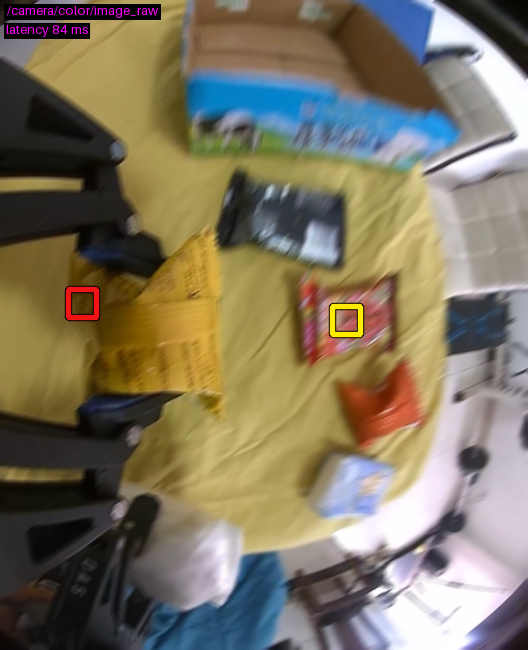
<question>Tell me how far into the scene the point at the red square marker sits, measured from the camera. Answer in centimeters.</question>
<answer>8</answer>
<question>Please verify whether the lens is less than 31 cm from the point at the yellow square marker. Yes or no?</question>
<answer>Yes</answer>
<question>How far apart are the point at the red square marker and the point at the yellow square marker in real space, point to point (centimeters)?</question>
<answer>21</answer>
